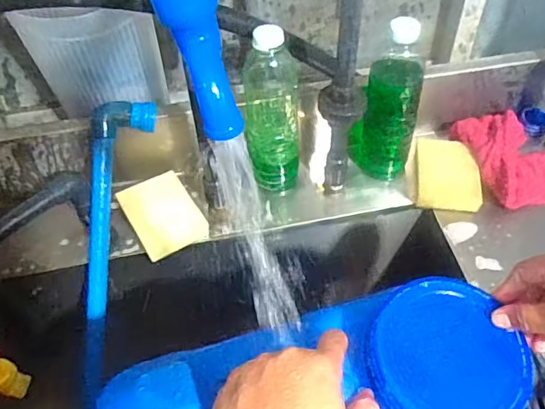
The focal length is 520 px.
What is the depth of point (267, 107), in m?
0.58
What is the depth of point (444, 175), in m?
0.67
